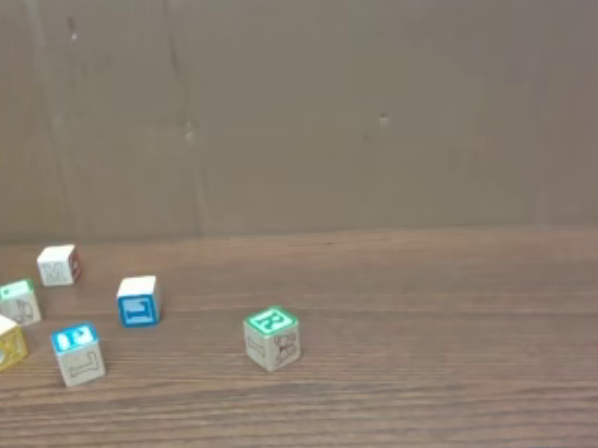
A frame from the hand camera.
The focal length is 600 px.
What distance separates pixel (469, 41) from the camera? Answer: The depth is 55.8 centimetres.
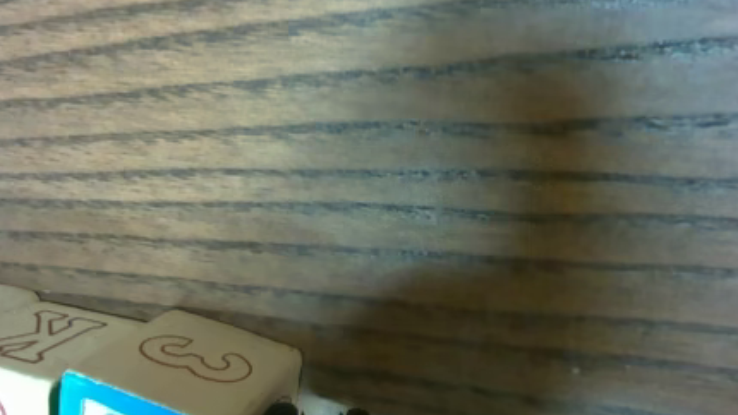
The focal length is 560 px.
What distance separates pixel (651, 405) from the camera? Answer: The depth is 9.1 centimetres.
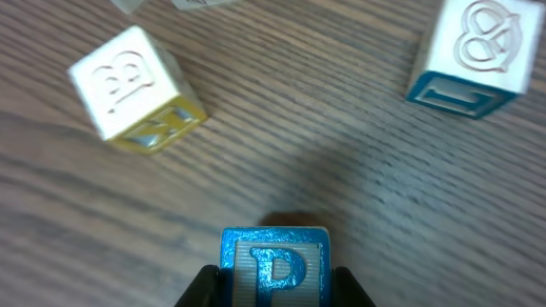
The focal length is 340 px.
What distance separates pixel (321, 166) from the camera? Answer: The depth is 13.2 centimetres.
